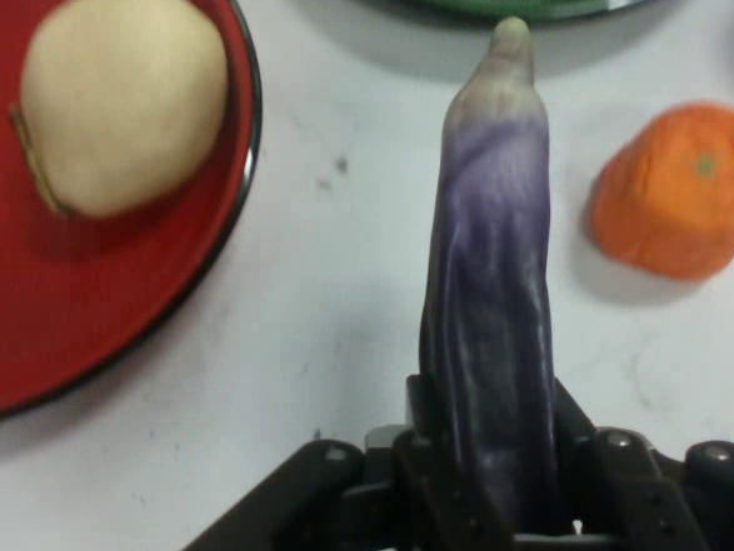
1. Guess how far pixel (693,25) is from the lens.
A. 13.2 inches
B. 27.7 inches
A
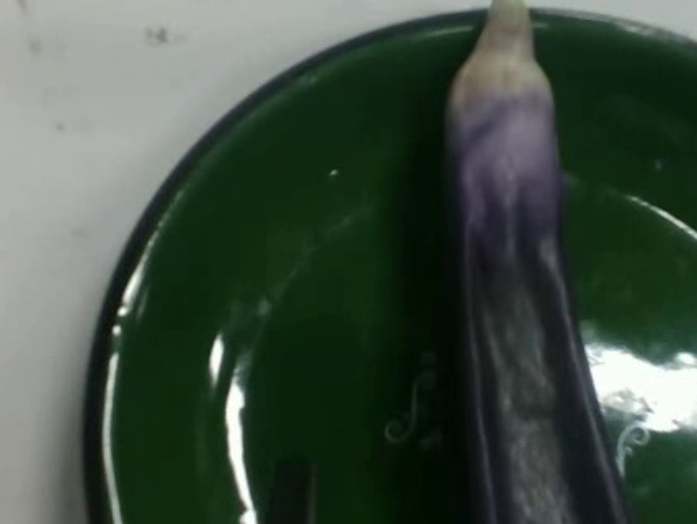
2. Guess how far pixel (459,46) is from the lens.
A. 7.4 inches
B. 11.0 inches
B
